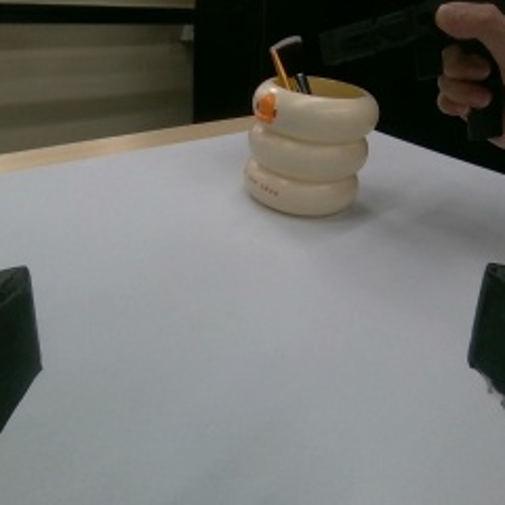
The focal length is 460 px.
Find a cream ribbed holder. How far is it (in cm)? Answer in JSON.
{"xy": [312, 129], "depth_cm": 34.2}
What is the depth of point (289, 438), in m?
0.201
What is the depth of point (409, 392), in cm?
23.0
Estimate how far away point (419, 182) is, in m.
0.480
